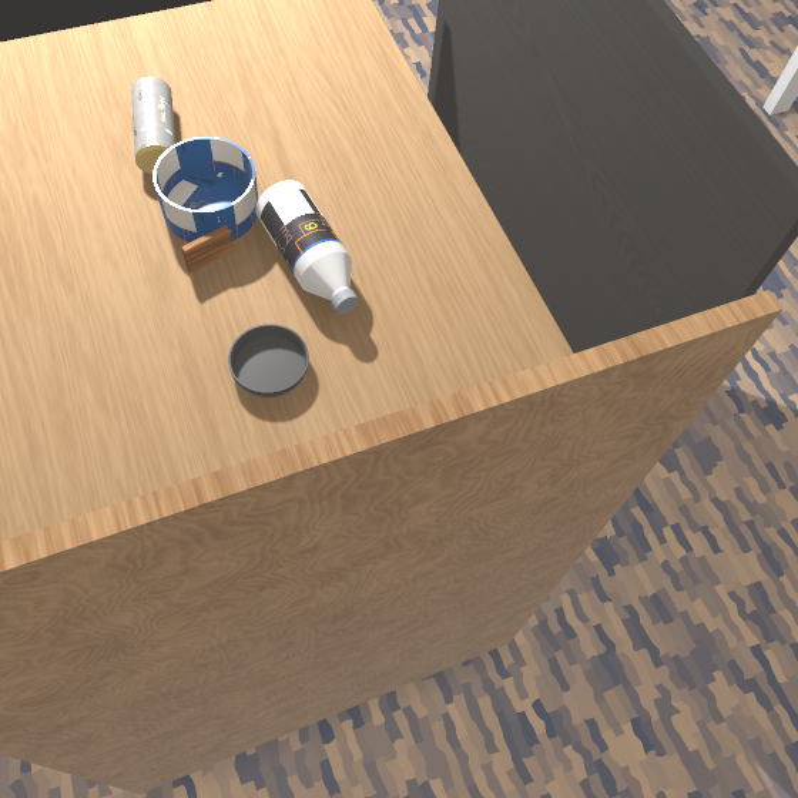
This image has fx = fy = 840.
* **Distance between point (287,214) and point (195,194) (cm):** 16.2
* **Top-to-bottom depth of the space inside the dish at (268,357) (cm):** 1.9
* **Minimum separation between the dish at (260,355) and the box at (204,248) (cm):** 12.3
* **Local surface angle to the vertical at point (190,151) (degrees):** 0
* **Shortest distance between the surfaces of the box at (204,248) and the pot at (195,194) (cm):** 0.7
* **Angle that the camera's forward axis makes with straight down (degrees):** 29
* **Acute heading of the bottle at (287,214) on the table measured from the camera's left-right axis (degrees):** 60
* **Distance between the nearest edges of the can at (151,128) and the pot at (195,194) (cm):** 1.1
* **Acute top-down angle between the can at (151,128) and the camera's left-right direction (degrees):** 79
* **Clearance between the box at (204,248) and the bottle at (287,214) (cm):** 4.3
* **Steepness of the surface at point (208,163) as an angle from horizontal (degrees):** 89
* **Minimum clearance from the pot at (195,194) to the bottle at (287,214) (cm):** 0.8
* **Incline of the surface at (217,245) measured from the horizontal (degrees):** 89
